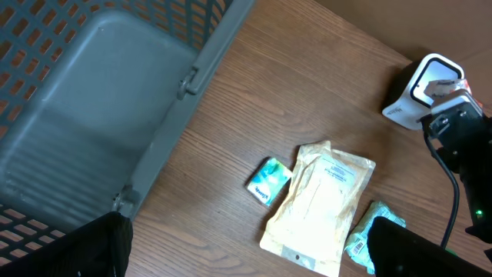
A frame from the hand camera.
distance gripper fingertips→the small teal packet seen at (272, 176)? Answer in metres. Leave out the unit. -> 0.349
In the approach direction, what's the distance between the fingertips and the beige pouch seen at (308, 226)? Answer in metres. Leave out the unit. -> 0.254
